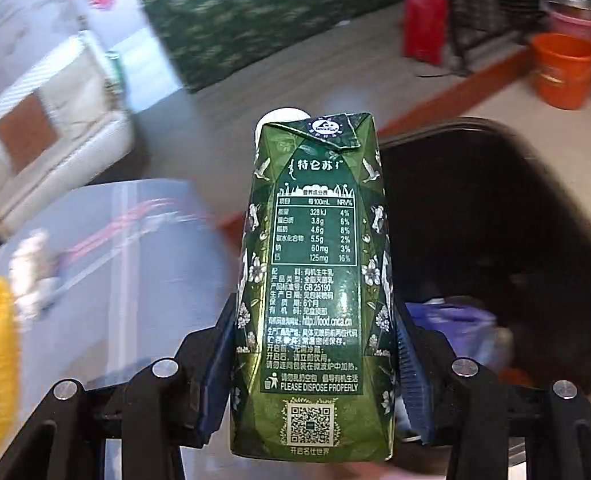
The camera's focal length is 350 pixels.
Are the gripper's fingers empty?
No, they are holding a carton.
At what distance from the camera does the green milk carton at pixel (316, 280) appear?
Roughly 9.6 cm.
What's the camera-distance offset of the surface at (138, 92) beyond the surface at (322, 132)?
Roughly 218.3 cm.
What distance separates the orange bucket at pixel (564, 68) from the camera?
Roughly 95.5 cm.
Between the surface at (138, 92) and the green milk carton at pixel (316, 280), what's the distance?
Roughly 273.9 cm.
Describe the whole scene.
A black gripper holds up a green carton covered in white printed text and small white flowers. Behind it are a blurry grey-blue surface on the left and a dark, open container with some crumpled items on the right. Farther back is a floor with a few blurry objects, including something orange near the right edge.
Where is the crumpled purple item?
It is inside the black container on the right.
